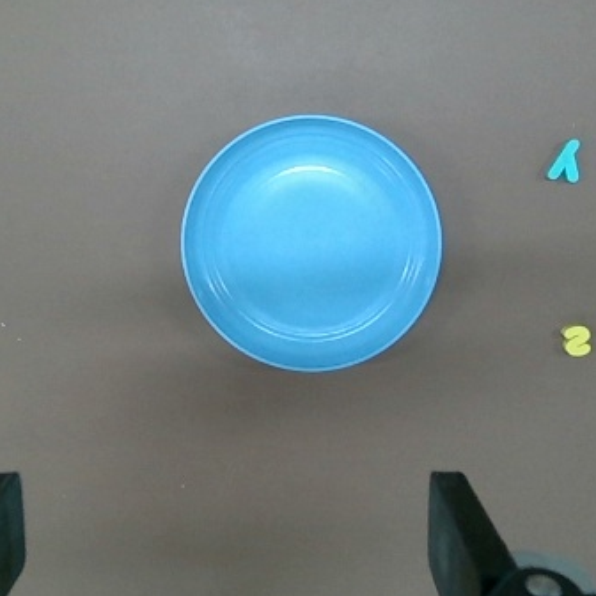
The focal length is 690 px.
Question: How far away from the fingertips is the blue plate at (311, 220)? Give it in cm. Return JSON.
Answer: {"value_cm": 38.3}

